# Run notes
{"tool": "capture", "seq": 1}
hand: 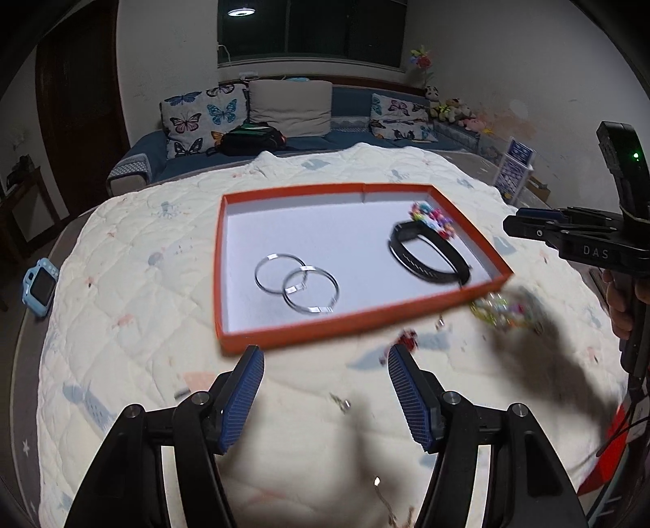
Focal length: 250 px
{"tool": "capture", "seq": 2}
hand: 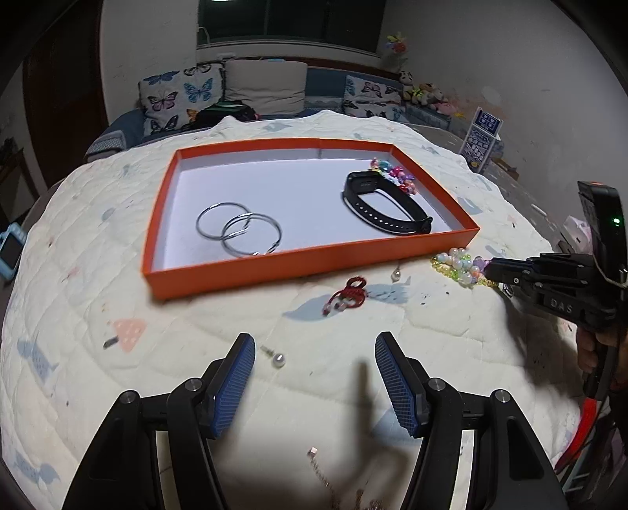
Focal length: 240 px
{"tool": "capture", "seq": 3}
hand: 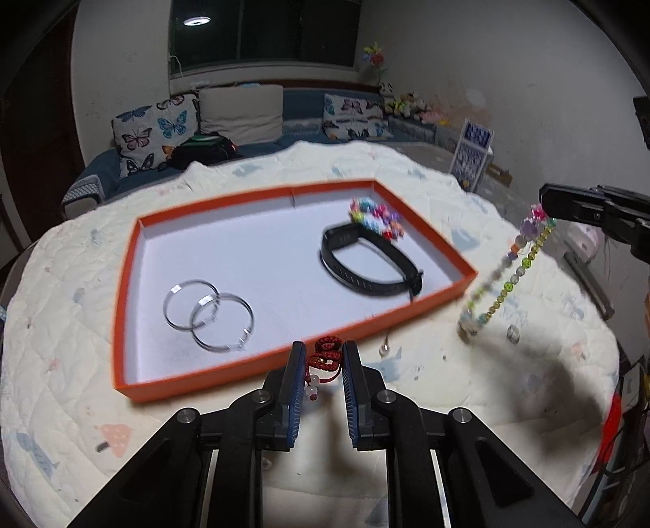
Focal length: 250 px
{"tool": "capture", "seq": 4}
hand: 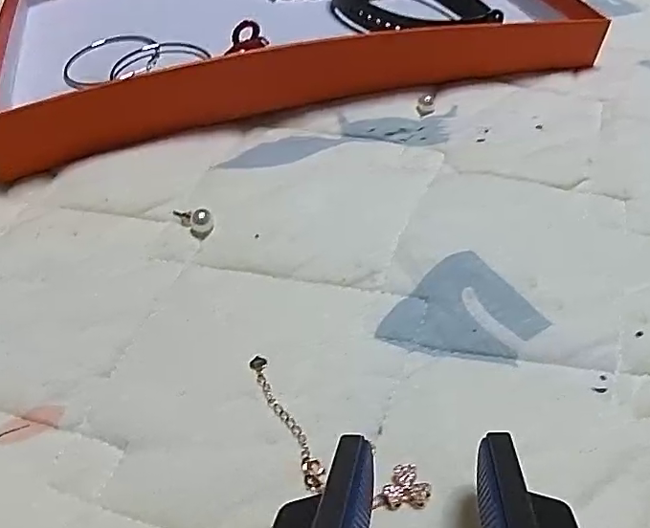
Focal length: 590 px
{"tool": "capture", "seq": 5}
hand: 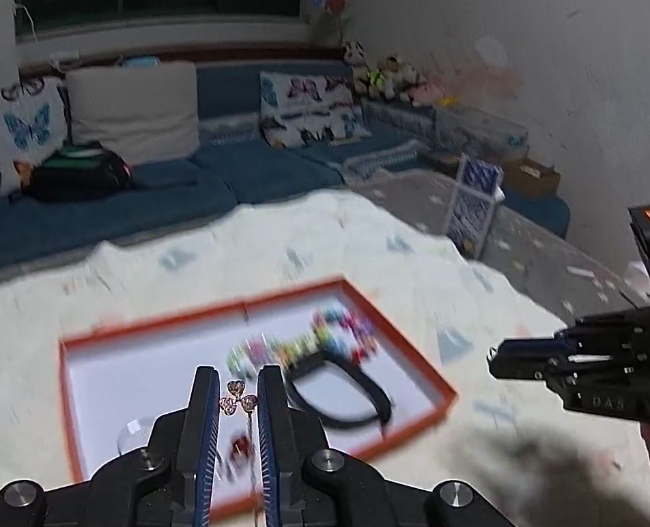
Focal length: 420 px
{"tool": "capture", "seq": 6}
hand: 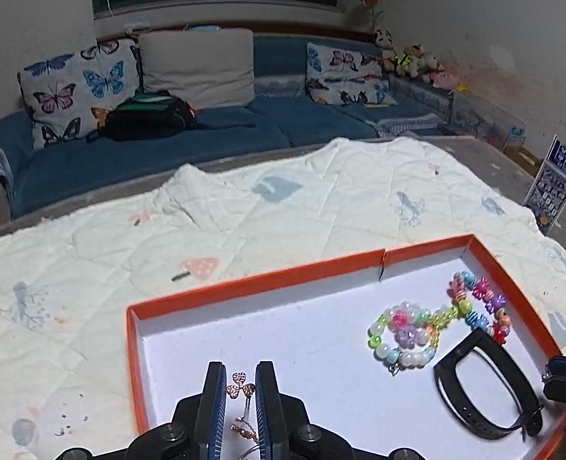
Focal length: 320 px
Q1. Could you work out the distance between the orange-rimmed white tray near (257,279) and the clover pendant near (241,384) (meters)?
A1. 0.064 metres.

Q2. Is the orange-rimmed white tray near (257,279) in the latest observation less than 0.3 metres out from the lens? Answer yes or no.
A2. Yes.

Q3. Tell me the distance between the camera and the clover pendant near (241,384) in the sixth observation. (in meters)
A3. 0.165 metres.

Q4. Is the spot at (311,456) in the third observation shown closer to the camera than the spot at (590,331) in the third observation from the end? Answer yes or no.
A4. Yes.

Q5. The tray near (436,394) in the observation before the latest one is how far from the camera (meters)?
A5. 0.360 metres.

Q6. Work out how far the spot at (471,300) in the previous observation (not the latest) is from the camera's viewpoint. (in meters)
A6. 0.488 metres.

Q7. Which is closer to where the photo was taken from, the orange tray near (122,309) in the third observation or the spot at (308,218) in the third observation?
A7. The orange tray near (122,309) in the third observation.

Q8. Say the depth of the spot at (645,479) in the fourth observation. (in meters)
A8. 0.132 metres.

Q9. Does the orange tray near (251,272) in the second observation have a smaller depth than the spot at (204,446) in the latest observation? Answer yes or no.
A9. No.

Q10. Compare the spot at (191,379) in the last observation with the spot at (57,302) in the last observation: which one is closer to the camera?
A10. The spot at (191,379) in the last observation.

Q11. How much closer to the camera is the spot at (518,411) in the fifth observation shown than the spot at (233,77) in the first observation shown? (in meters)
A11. 1.104 metres.

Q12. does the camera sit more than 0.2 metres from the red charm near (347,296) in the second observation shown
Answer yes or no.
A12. No.

